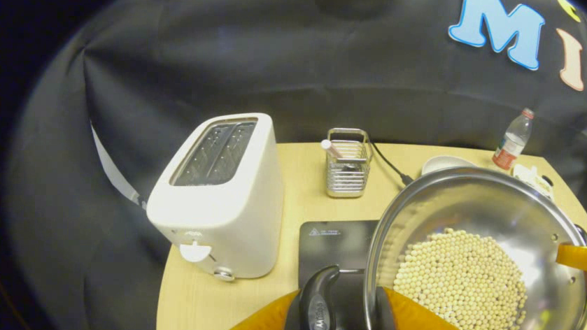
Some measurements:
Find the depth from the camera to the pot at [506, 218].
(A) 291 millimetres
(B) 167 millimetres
B
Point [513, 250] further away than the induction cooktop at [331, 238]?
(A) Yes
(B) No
B
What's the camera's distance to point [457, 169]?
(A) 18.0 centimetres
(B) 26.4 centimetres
A
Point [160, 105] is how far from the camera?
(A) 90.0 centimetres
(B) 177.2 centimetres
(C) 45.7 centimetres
C
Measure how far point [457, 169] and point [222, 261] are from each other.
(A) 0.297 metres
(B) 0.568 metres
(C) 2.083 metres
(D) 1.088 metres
A
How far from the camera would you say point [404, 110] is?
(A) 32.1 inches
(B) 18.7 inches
B
